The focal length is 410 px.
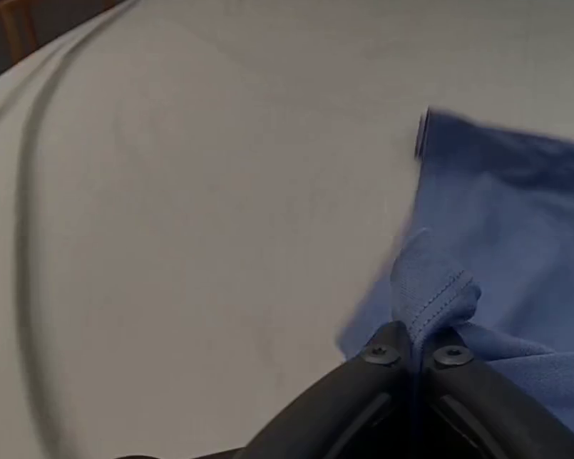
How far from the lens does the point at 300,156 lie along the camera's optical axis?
0.38 meters

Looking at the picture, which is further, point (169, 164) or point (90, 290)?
point (169, 164)

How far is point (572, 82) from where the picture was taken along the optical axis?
41.5 cm

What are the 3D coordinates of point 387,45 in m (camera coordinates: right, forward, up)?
(0.139, 0.542, 0.270)

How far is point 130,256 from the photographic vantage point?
1.052 feet

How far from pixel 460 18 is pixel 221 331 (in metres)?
0.66

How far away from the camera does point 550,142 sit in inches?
12.40

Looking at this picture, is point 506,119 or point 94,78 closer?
point 506,119

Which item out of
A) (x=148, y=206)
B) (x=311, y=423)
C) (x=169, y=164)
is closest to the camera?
(x=311, y=423)

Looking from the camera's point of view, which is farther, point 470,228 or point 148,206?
point 148,206

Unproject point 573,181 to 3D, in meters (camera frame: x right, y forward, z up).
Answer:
(0.244, 0.286, 0.034)

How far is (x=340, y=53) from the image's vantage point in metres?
0.54

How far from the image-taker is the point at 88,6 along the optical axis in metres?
1.09

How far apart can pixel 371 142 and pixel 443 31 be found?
0.35m

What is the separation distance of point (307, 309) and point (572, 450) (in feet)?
0.71

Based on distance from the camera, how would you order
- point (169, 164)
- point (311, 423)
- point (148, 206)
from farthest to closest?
point (169, 164) > point (148, 206) > point (311, 423)

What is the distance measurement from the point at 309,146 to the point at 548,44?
1.524 ft

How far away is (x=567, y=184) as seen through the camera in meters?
0.29

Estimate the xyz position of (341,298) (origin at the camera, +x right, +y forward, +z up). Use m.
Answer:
(0.034, 0.266, -0.046)

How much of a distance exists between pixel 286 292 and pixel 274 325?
0.03m

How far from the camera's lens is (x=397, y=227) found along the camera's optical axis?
0.30m

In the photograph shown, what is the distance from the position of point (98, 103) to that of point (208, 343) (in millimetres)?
407

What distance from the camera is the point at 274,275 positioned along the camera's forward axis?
11.36 inches
